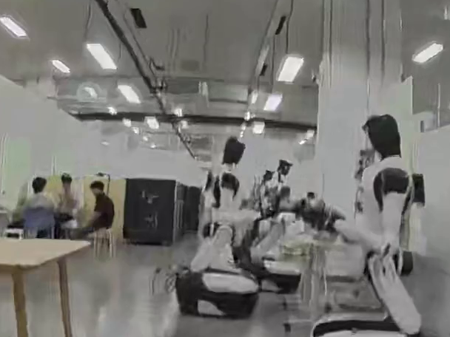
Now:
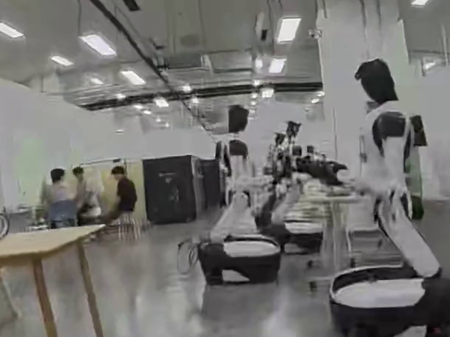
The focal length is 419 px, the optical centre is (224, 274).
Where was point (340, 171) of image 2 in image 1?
[339, 220]
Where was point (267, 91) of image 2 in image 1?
[258, 126]
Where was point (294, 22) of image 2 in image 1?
[297, 62]
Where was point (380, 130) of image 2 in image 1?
[382, 184]
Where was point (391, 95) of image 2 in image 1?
[395, 151]
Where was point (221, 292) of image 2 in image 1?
[194, 323]
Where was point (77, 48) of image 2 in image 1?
[78, 56]
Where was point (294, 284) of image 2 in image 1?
[268, 324]
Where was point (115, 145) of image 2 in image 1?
[99, 159]
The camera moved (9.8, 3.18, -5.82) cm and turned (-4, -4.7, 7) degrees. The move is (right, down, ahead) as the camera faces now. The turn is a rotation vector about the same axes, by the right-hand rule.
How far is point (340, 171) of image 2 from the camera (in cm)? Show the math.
Same point in image 1: (339, 220)
Lens distortion: too large to triangulate
Depth ≈ 192.2 cm
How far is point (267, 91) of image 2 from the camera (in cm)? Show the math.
Same point in image 1: (258, 126)
Lens distortion: too large to triangulate
Depth ≈ 767.0 cm
